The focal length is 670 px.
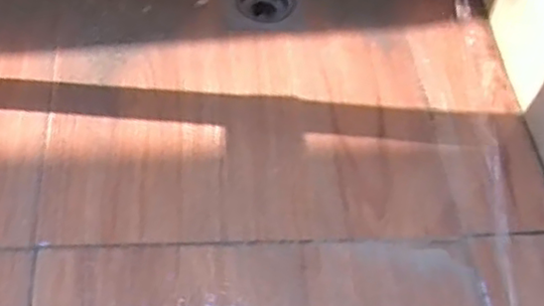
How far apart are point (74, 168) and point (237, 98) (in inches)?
7.20

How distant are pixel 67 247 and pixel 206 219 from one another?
12.8cm

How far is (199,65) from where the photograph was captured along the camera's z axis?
716mm

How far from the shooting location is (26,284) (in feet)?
1.83

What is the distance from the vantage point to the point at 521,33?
72.6 cm

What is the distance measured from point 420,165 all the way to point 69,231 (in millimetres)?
341

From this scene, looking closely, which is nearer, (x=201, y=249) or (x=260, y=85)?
(x=201, y=249)

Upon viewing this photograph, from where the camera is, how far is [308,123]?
0.69m

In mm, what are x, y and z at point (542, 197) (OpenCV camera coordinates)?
(254, 41, 666)

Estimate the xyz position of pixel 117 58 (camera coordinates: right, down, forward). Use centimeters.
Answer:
(-16.7, -10.3, 70.9)

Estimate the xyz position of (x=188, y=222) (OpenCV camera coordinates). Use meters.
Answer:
(-0.077, 0.063, 0.610)

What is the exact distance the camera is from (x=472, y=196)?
65.7 cm

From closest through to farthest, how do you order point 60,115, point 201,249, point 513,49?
1. point 201,249
2. point 60,115
3. point 513,49

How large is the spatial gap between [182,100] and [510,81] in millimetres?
350

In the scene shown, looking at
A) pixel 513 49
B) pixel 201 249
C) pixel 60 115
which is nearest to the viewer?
pixel 201 249

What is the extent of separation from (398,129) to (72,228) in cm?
33.6

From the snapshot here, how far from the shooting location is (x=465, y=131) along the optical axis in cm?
69.7

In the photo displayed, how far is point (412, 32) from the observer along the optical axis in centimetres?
78.1

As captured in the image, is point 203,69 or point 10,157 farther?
point 203,69

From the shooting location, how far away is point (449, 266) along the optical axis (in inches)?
24.58

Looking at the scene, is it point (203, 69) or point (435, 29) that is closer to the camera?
point (203, 69)

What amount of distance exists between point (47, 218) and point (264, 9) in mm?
353

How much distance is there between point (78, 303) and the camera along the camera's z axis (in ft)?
1.81
